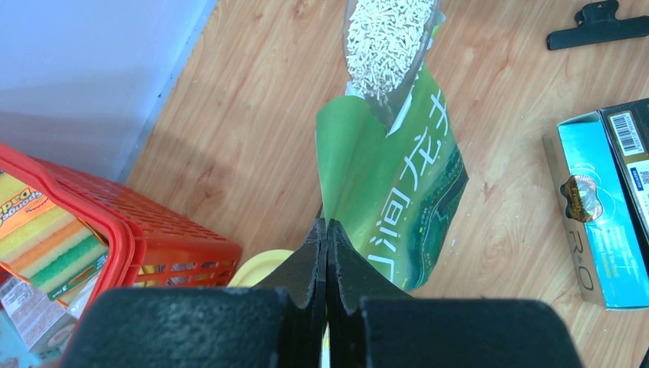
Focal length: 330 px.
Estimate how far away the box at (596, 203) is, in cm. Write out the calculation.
True size: about 19.3 cm
Edge pixels: (596, 112), (596, 302)
Apparent size = 302 - 112 = 190 px
Depth = focal length * true size / apparent size = 330 * 19.3 / 190 = 33.5 cm
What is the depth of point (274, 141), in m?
0.481
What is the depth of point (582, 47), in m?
0.392
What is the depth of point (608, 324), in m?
0.347
